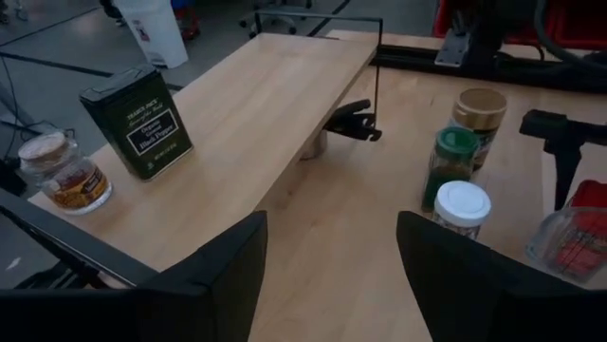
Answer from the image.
The dark green tin less wide than 0.1 metres?
1) No
2) Yes
2
Give me the direct distance from the dark green tin located at (140, 120) to the tiny jar located at (62, 171).
1) 0.069 metres
2) 0.033 metres
1
